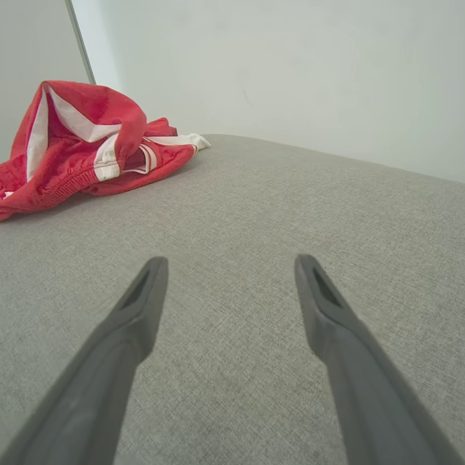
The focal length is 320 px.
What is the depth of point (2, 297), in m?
0.262
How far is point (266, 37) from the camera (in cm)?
60.5
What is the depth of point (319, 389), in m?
0.159
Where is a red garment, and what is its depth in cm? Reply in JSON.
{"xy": [91, 149], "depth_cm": 37.7}
